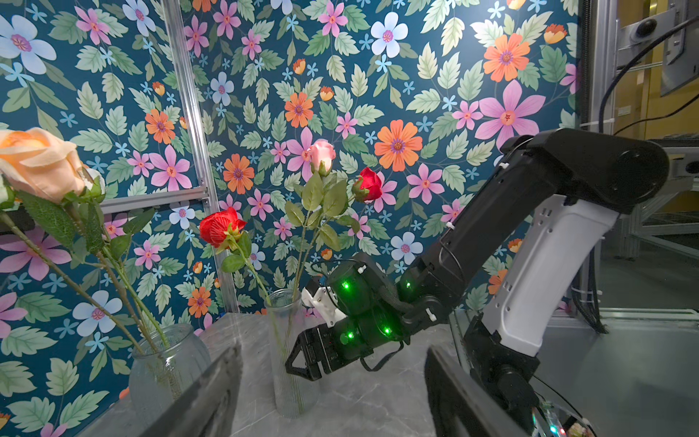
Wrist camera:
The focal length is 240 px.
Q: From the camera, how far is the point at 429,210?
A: About 64.7 centimetres.
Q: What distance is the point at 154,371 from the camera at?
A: It's roughly 33.3 centimetres from the lens.
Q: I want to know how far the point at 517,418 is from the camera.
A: Looks like 31.5 centimetres.
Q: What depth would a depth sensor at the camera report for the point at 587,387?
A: Approximately 41.8 centimetres.
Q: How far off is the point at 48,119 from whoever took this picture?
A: 47.6 centimetres.
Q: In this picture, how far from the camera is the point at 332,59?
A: I'd say 63.5 centimetres.
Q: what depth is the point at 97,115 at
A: 55.0 centimetres, roughly.
